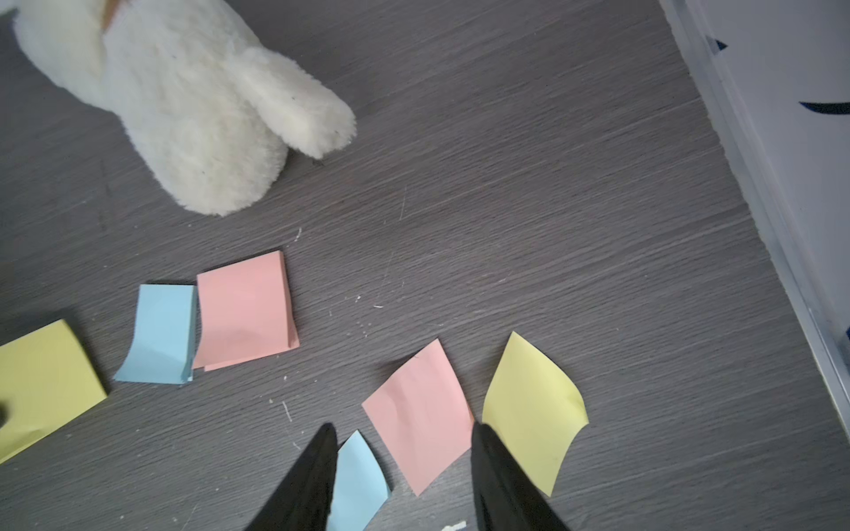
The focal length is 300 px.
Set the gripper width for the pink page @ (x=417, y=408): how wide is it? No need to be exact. 3 inches.
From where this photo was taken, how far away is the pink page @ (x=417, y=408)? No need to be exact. 9 inches.
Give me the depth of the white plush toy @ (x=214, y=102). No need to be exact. 7 inches.
